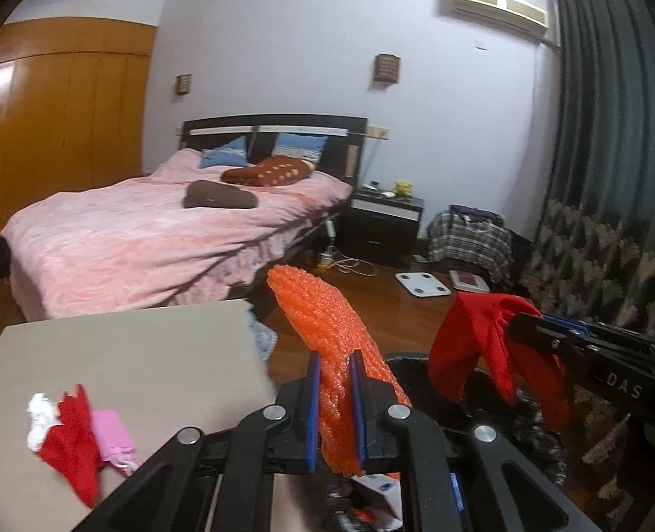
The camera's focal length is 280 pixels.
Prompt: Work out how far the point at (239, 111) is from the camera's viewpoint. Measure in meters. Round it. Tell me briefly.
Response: Around 2.2 m.

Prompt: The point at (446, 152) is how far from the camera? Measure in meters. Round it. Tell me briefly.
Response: About 1.8 m.

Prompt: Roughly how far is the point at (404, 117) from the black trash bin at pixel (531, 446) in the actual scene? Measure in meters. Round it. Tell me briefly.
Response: That's roughly 2.1 m.

